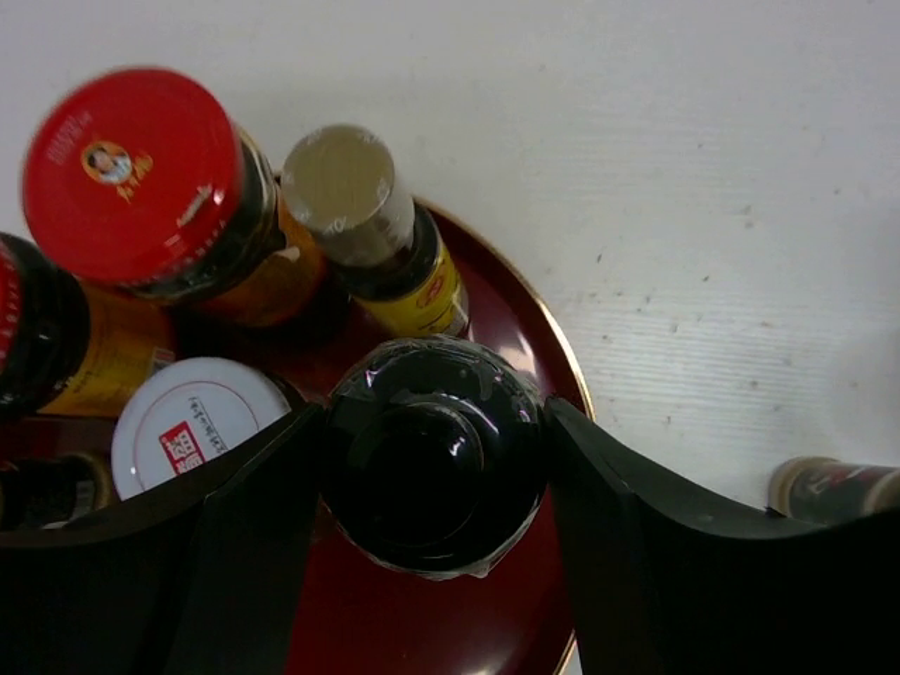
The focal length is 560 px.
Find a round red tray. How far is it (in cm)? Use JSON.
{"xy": [370, 619], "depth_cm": 26.0}
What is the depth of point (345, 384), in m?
0.130
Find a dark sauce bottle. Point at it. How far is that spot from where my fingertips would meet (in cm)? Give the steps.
Where the fingertips would meet: at (433, 414), depth ≈ 14.9 cm
Dark sauce bottle: at (436, 477), depth ≈ 10.5 cm
Ahead = object depth − fingertip depth = 10.5 − 14.9 = -4.4 cm
Right of the fingertips ≈ 0.2 cm
Down from the fingertips ≈ 0.6 cm
Total distance = √(ahead² + right² + down²) = √((-4.4)² + 0.2² + 0.6²) = 4.4 cm
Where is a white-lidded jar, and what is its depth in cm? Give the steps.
Location: (198, 408)
Opposite edges: (113, 453), (263, 374)
Size in the image = √((263 − 113)² + (453 − 374)²) = 170 px
Physical size ≈ 5.8 cm
Depth = focal length × physical size ÷ size in the image = 560 × 5.8 ÷ 170 = 19.1 cm
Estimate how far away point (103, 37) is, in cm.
33.1
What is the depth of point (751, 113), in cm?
28.4
